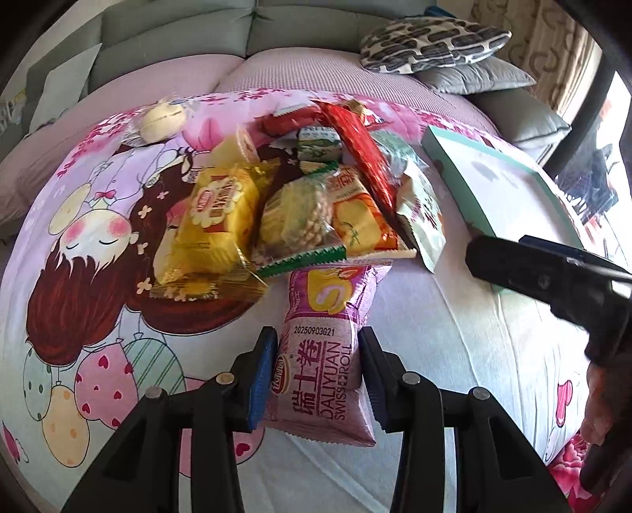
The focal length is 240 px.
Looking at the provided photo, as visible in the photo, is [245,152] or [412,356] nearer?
[412,356]

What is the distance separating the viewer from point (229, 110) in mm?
262

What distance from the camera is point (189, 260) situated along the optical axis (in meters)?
0.13

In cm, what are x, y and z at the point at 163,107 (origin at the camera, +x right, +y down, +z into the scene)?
(-16.0, -17.3, 17.4)

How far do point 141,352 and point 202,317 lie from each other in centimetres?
5.0

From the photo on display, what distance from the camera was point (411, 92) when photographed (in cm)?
39.9

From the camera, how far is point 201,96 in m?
0.30

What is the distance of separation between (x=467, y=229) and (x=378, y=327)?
0.15 meters

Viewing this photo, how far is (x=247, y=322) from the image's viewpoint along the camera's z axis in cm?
14.0

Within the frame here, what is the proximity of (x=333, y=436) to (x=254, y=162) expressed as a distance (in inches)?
8.42

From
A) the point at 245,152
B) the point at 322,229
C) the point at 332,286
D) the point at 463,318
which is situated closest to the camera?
the point at 332,286

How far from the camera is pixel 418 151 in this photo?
0.26 meters

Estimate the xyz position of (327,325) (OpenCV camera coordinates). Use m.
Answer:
(0.005, 0.024, 0.104)

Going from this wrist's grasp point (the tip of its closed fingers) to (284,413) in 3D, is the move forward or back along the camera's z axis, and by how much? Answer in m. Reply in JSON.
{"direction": "back", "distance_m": 0.039}

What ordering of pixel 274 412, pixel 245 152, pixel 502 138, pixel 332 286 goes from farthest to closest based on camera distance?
pixel 502 138, pixel 245 152, pixel 332 286, pixel 274 412

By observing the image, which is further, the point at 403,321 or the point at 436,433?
the point at 403,321

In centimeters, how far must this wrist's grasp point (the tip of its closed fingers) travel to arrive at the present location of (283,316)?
2.5

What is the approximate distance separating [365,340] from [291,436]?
0.07 metres

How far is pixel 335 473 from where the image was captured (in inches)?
3.99

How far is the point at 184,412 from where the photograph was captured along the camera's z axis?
0.06 metres

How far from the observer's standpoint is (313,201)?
140mm

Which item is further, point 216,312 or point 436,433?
point 216,312

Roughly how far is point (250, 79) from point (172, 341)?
0.49 meters

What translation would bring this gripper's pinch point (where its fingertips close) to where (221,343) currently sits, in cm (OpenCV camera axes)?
(-5.5, 0.7, 0.0)

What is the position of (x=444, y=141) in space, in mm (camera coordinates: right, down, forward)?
(181, -181, 267)

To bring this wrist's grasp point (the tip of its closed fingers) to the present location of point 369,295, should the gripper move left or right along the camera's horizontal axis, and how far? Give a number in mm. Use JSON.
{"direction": "right", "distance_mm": 28}
